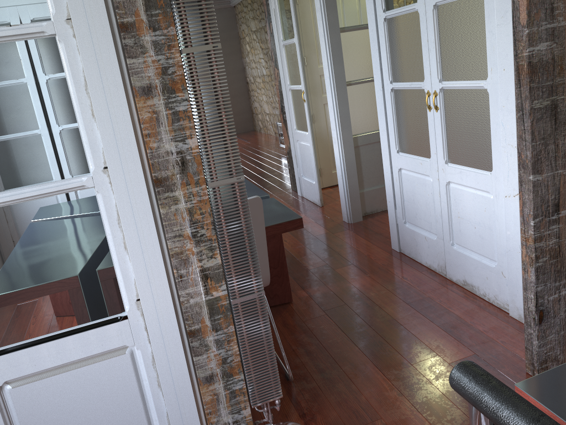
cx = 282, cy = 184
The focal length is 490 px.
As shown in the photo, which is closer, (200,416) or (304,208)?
(200,416)

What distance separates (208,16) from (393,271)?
2.26m

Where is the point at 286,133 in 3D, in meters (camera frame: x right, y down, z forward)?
(0.04, -0.56, 5.37)

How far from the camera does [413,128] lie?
3.00m

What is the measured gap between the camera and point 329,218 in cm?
442

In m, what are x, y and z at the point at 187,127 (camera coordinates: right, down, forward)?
(-0.29, -0.17, 1.46)

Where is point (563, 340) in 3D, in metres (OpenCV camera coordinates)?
(1.16, 0.64, 2.02)

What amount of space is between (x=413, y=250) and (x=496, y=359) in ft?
3.83

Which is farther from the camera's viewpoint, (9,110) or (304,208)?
(304,208)

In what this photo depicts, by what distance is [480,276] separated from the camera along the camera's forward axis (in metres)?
2.67

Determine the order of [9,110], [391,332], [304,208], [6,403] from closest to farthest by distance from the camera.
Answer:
[9,110] < [6,403] < [391,332] < [304,208]

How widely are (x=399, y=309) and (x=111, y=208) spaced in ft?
6.00

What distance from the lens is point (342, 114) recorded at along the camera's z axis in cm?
399

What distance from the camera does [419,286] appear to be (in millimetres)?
2943

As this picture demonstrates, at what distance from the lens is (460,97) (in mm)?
2527

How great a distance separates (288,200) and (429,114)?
2603mm

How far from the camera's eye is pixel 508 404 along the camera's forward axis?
0.53 m

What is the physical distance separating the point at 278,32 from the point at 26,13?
3740 millimetres

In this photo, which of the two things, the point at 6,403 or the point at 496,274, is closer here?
the point at 6,403

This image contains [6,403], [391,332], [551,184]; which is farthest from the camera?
[391,332]

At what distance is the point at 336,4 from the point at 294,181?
2.16 meters

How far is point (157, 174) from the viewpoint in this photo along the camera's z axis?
1.46 meters

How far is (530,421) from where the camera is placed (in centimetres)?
50
